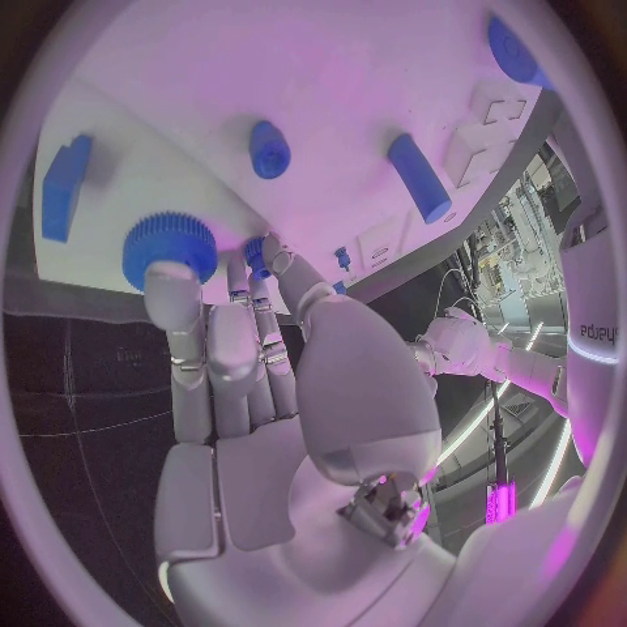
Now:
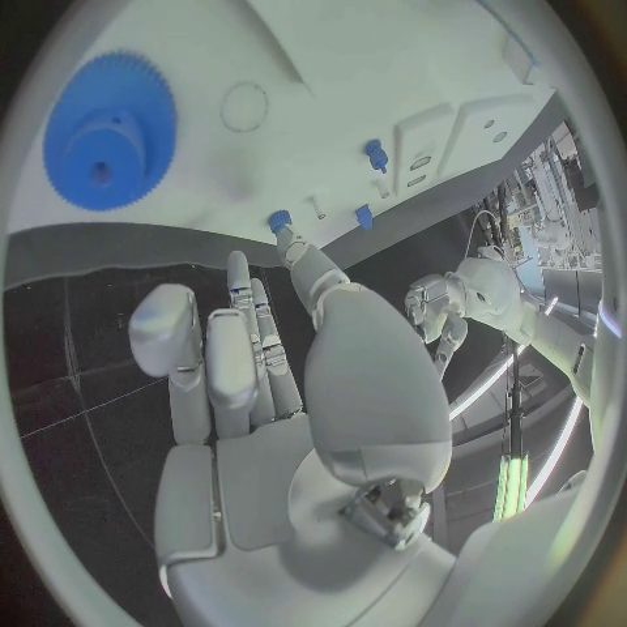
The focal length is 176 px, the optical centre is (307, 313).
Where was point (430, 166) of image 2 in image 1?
[389, 252]
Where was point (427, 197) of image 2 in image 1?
[394, 267]
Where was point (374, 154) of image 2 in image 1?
[341, 257]
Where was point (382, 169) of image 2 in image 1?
[345, 267]
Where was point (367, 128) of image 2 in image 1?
[335, 242]
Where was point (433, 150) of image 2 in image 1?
[388, 244]
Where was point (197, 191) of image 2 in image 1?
[218, 284]
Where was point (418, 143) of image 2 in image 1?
[375, 243]
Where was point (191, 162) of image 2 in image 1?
[217, 269]
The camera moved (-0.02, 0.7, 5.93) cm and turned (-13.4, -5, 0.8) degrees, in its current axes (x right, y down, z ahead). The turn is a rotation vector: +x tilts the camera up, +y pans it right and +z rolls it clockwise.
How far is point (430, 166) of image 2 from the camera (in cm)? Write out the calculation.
Same point in image 1: (389, 252)
Lens distortion: too large to triangulate
Depth by eye ≈ 14.2 cm
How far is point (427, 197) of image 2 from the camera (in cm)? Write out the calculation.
Same point in image 1: (394, 267)
Lens distortion: too large to triangulate
Depth by eye ≈ 25.3 cm
